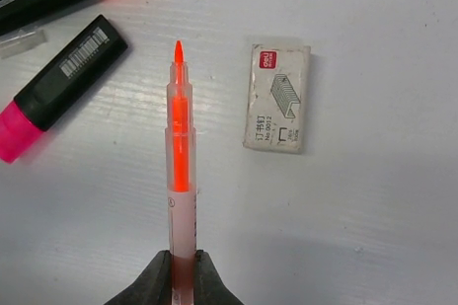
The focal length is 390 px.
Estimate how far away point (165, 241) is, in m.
0.243
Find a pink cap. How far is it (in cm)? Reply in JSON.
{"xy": [12, 133], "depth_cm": 23.1}
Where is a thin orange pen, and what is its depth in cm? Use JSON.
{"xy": [180, 165], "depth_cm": 12.6}
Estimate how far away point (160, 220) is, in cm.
24.1
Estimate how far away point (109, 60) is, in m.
0.221
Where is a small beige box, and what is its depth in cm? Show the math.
Pixel: (278, 98)
Edges: (272, 150), (281, 47)
Size in pixels = √((281 - 272)² + (150 - 47)²) = 103 px
Physical size ≈ 5.2 cm
Depth = focal length × physical size / size in pixels = 390 × 5.2 / 103 = 19.7 cm
